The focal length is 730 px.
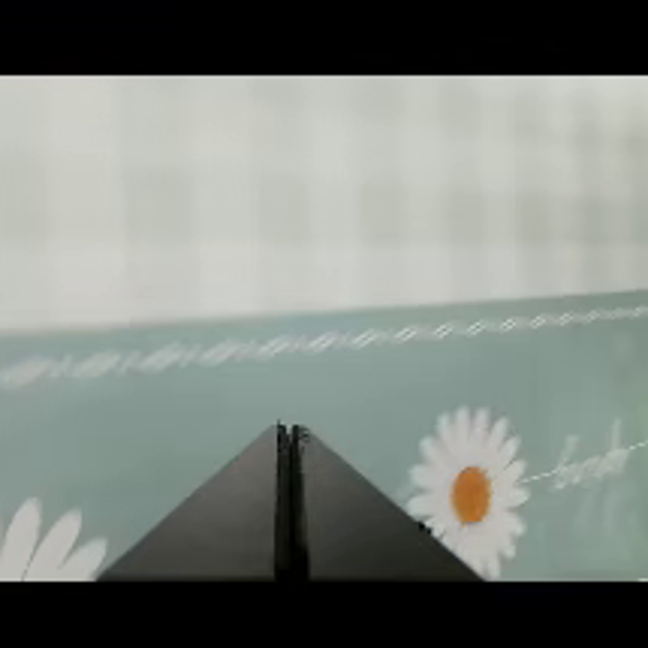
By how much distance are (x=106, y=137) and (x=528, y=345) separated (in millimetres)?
342

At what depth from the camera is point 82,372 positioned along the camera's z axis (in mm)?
347

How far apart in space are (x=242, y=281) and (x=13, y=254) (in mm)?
123

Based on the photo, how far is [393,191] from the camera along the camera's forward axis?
47.7 centimetres

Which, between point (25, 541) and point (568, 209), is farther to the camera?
point (568, 209)

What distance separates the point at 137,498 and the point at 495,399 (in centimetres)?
27.5

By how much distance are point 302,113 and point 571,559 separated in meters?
0.387

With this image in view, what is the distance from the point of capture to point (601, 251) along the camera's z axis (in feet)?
2.026

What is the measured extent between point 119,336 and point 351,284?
0.504 feet

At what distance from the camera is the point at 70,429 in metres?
0.342

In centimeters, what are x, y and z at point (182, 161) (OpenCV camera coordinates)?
(-7.5, -8.7, 38.5)

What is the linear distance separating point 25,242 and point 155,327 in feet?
0.247

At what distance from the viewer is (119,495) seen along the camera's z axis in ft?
1.159

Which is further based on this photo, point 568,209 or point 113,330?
point 568,209

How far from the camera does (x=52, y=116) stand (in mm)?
346

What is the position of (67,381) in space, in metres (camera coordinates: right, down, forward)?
(-0.123, 0.027, 0.343)

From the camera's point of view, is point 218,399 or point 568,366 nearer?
point 218,399

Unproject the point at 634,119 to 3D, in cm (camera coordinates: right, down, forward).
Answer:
(28.0, -18.5, 66.8)

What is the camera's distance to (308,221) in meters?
0.434

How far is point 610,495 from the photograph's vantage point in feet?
1.952

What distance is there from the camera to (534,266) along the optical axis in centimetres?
56.2
